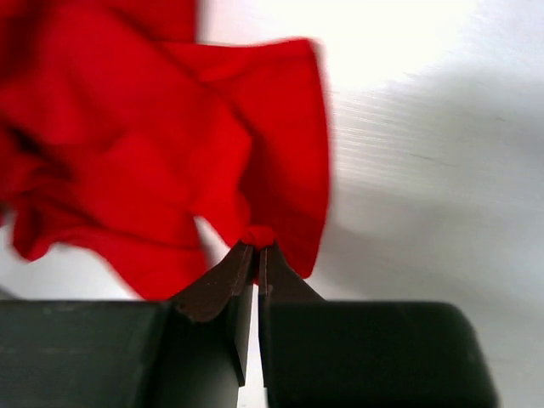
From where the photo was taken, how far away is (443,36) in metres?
0.12

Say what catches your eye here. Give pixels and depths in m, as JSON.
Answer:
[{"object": "red t-shirt", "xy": [170, 144], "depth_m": 0.178}]

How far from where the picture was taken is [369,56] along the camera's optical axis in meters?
0.13

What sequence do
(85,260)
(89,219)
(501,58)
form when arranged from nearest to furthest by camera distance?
(501,58), (89,219), (85,260)

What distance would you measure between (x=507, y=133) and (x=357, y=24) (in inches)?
2.78

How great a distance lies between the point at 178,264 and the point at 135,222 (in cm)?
4.1

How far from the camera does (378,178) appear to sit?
152mm

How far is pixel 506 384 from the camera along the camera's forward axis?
0.17 m

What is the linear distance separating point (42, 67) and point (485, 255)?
0.773 ft

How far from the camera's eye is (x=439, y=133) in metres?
0.13

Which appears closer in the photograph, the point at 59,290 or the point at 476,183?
the point at 476,183

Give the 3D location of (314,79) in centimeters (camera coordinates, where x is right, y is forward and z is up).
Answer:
(1.8, 14.4, 5.6)

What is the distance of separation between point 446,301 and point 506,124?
0.09 metres

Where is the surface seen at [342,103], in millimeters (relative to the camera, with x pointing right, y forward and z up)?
(30, 145, 46)

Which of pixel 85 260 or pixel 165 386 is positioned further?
pixel 85 260

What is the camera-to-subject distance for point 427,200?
146mm

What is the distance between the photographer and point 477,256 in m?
0.15

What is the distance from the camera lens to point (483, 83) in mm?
120
